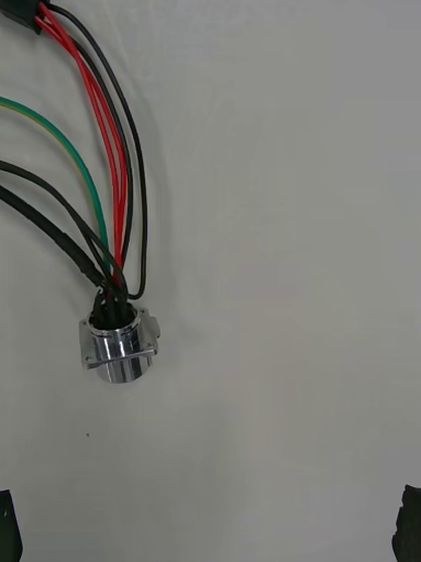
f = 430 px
Q: Which is the far one, the surface at 258,1 or the surface at 81,497?
A: surface at 81,497
Q: How far away from the viewer does the surface at 37,2 sit (cm)? Just the number.
A: 17.2
Q: how far the surface at 109,463 from the surface at 47,462
Give it in cm. Just the number.
A: 3.0
Q: For this image, determine the depth of the surface at 276,210. Give it in cm. Just the number.
A: 20.2
Q: Guess how far the surface at 47,462 is from the lens. Give it in cm. Just the number.
A: 21.1
